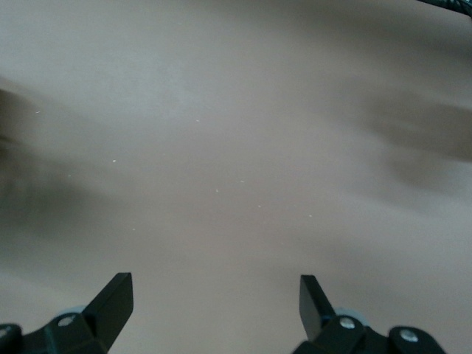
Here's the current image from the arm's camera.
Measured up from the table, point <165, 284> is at 0 mm.
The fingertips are 412 mm off the table.
